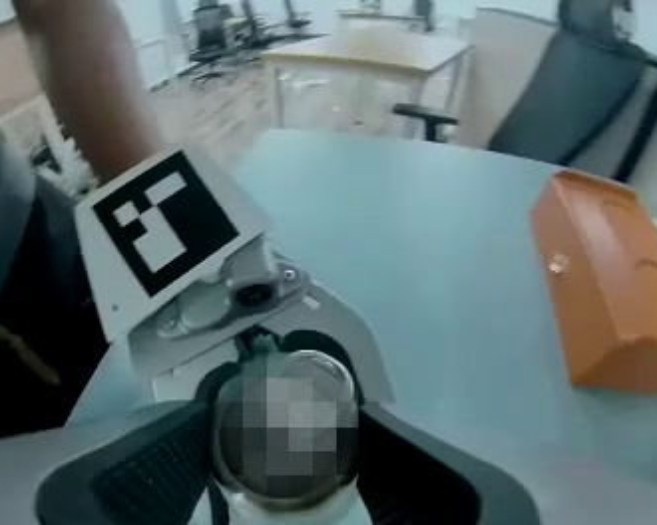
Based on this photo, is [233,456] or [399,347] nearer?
[233,456]

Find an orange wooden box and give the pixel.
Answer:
(620,281)

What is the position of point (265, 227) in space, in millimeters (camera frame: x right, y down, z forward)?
(-28, -16, 132)

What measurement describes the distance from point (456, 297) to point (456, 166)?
0.274 meters

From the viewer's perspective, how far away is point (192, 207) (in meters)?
0.123

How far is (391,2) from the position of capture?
13.198ft

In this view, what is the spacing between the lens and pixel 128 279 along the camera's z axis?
11.1 cm

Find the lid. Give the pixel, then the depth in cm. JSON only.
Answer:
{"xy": [285, 438], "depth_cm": 8.4}

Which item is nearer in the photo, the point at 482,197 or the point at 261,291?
the point at 261,291

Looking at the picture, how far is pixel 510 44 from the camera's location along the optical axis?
1.107 m

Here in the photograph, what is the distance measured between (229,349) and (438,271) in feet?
0.809

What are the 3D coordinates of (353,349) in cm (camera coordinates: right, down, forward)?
(1.4, 4.6, 15.6)

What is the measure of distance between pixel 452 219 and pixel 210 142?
235.9 cm

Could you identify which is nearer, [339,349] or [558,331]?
[339,349]

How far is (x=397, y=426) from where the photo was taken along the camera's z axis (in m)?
0.077

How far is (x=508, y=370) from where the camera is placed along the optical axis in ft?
0.797

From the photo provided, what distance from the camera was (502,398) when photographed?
226mm

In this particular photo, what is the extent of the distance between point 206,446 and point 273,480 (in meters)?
0.025

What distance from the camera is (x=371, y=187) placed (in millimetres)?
420
